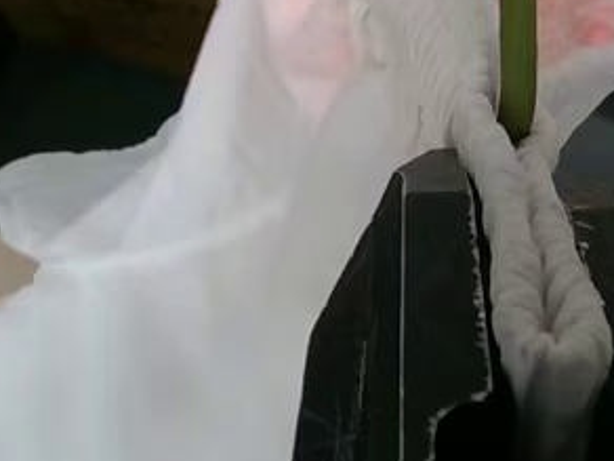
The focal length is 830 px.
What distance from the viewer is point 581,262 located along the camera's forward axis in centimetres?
6.7

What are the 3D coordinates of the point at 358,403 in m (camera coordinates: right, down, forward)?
(0.004, 0.012, 0.061)

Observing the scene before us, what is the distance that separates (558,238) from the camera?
0.068m

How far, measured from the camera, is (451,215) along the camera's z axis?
7.2cm

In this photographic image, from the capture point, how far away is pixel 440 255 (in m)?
0.068

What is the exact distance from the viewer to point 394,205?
0.075 m

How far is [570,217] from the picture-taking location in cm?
7.1

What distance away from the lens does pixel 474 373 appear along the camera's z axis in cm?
5.8

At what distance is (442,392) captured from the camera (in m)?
0.058

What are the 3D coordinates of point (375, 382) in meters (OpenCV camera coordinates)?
(0.005, 0.011, 0.061)

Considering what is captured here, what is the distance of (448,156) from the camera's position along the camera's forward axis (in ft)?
0.271
